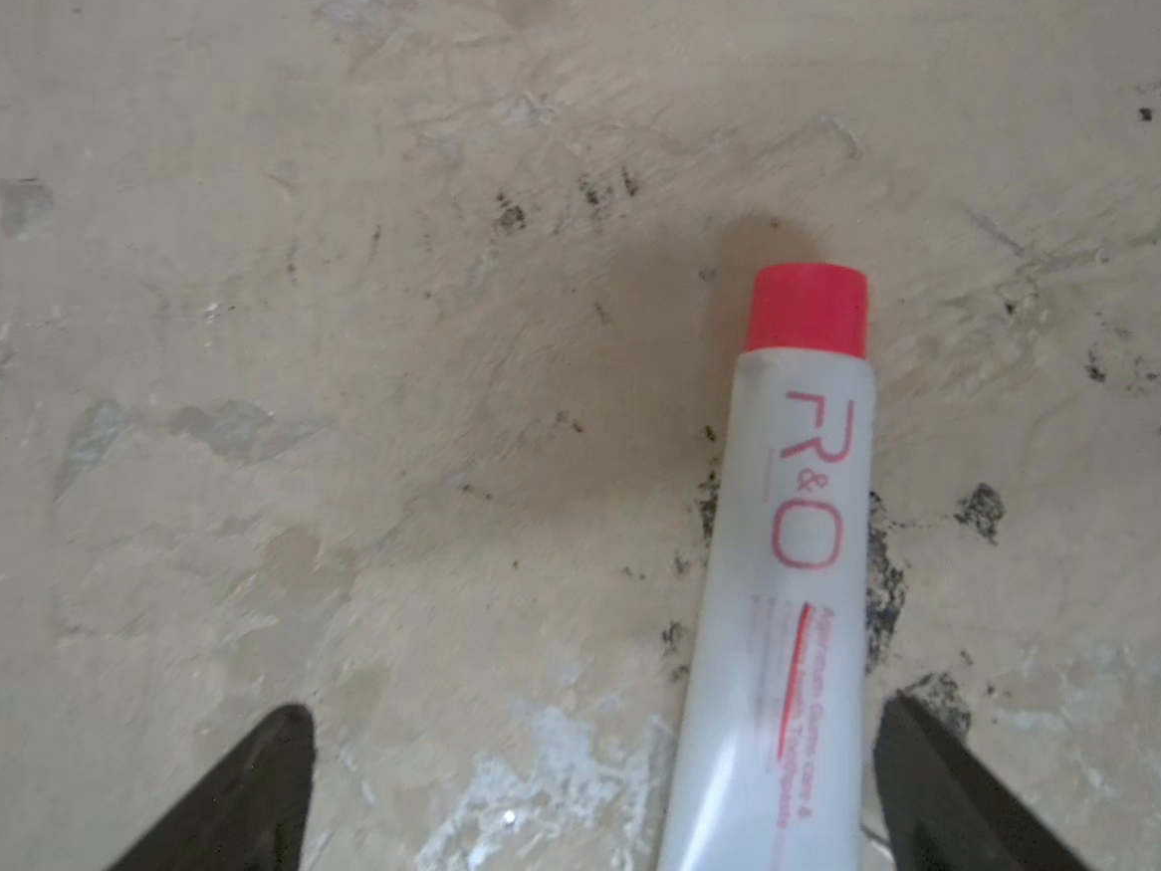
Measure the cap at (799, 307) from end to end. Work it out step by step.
Physical span ≈ 2.5 cm
Opposite edges: (752, 304), (866, 312)
Apparent span = sqrt((866 - 752)^2 + (312 - 304)^2) = 114 px
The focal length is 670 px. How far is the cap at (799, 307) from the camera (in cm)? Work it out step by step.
Distance from the camera = focal length * physical span / apparent span = 670 * 2.5 / 114 = 14.7 cm
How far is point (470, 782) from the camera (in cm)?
16.1
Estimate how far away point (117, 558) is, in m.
0.174
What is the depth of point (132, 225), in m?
0.193
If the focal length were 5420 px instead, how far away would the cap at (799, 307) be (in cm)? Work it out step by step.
Distance from the camera = focal length * physical span / apparent span = 5420 * 2.5 / 114 = 118.9 cm
